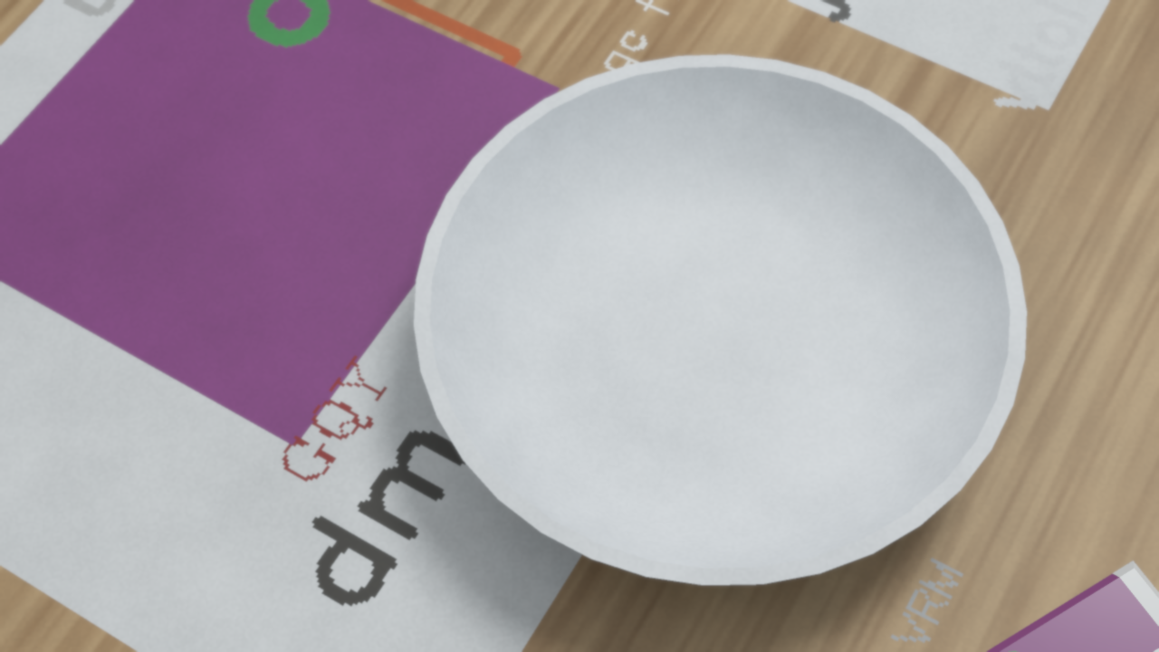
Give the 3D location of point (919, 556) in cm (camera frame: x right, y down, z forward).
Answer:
(6.2, 4.2, 28.9)

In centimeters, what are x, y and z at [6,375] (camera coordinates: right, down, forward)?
(-11.4, 1.0, 31.4)

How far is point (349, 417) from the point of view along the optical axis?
30.7cm

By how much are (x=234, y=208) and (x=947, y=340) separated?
149mm

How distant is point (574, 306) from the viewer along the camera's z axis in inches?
12.31

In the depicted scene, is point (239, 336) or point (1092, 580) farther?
point (239, 336)

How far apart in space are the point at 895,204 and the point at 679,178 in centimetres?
4.4

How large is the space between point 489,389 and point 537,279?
1.14 inches

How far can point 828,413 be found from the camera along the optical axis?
0.299 meters

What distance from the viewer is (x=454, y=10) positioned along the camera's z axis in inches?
14.01

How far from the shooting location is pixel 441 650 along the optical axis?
0.930ft

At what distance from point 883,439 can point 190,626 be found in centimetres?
13.2

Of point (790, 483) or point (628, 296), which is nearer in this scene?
point (790, 483)

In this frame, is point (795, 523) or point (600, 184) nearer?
point (795, 523)

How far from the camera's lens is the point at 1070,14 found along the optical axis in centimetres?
34.9

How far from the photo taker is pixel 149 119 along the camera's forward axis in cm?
34.4

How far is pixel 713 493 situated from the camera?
0.291m
